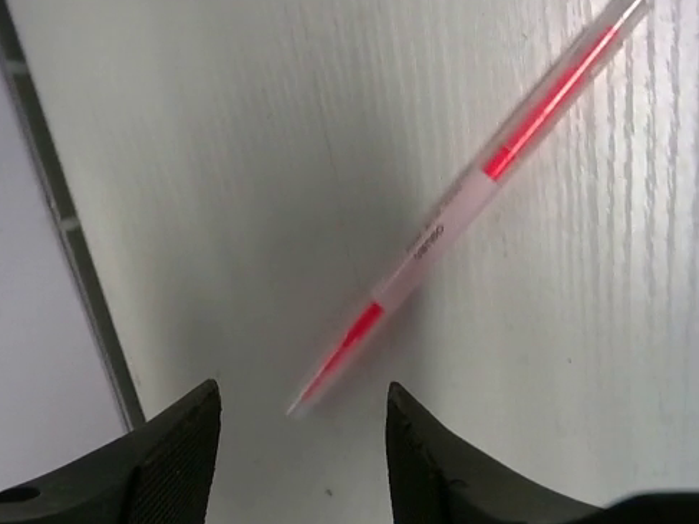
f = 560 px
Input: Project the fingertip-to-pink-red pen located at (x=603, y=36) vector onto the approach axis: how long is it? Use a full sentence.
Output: Along the tool axis, the pink-red pen sits beyond the tool tip by 67 millimeters.
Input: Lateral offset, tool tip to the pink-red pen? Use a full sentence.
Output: For the fingers to line up with the pink-red pen, the hand should shift 77 millimeters right.
